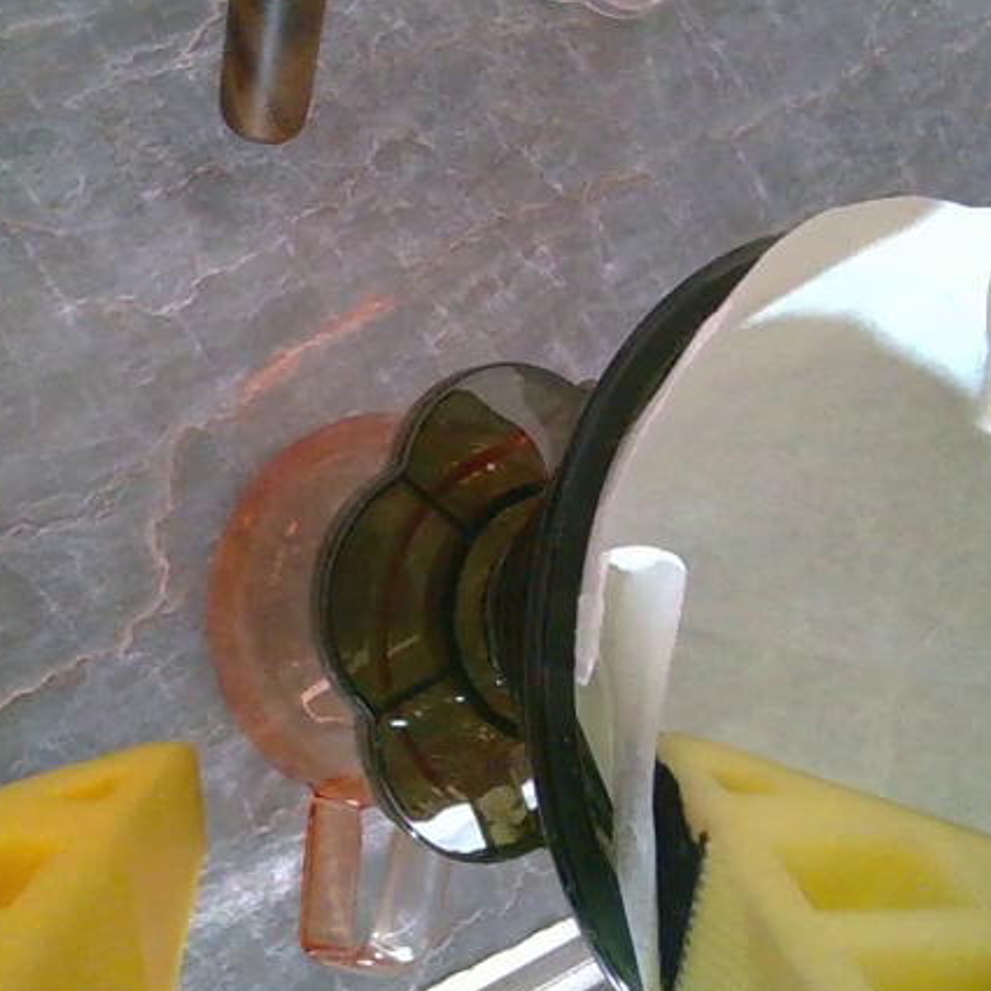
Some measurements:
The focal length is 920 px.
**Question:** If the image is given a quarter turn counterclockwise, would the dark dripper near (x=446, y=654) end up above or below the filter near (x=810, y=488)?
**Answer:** below

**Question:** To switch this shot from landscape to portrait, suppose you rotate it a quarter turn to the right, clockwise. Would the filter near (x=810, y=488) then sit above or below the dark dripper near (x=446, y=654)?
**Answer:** below

